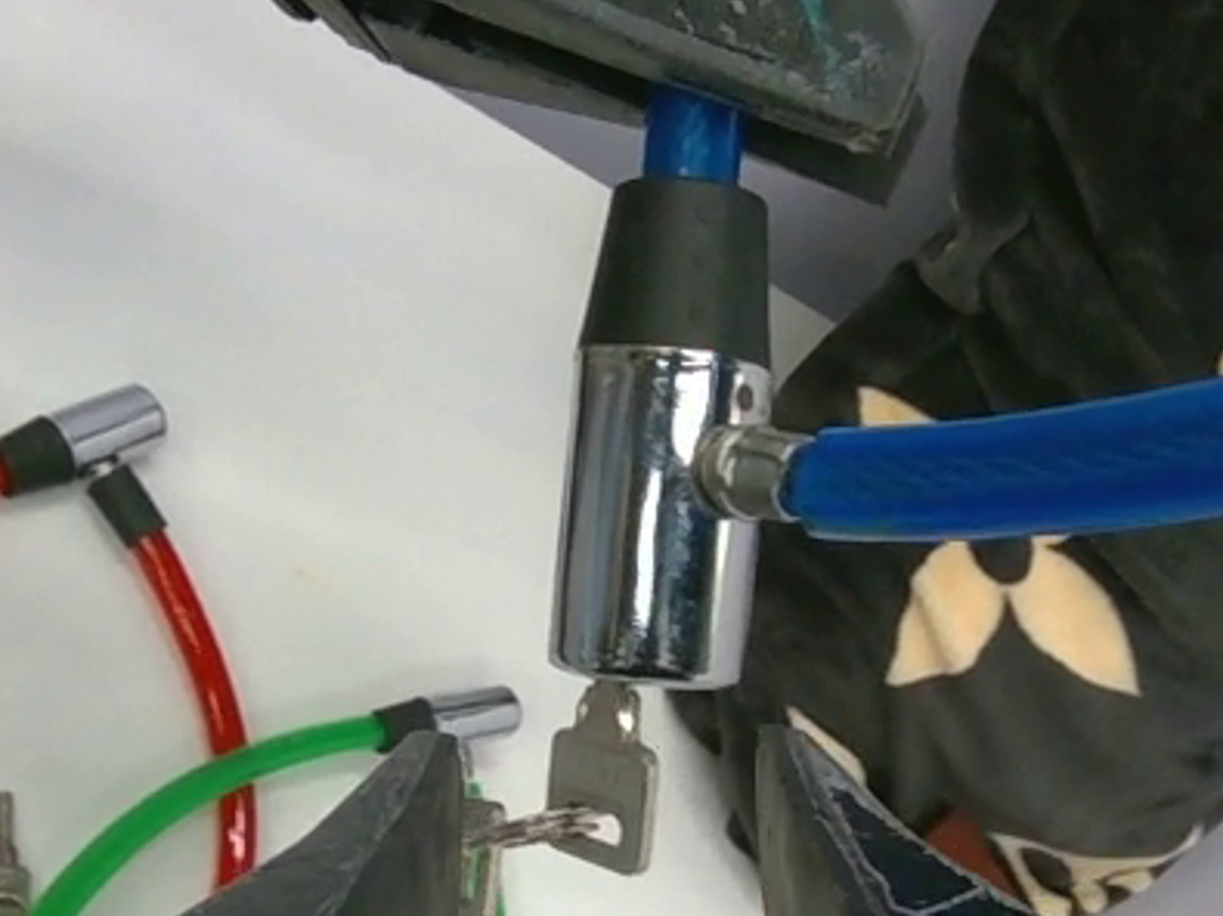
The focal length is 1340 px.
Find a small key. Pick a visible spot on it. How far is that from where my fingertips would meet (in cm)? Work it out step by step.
Where the fingertips would meet: pixel (610, 755), depth ≈ 15.0 cm
Small key: pixel (599, 756), depth ≈ 16.3 cm
Ahead = object depth - fingertip depth = 16.3 - 15.0 = 1.3 cm
Right of the fingertips ≈ -0.2 cm
Down from the fingertips ≈ 0.2 cm
Total distance = √(ahead² + right² + down²) = √(1.3² + (-0.2)² + 0.2²) = 1.3 cm
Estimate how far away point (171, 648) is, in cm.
47.2
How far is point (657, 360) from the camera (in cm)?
15.5
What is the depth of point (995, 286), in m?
0.580
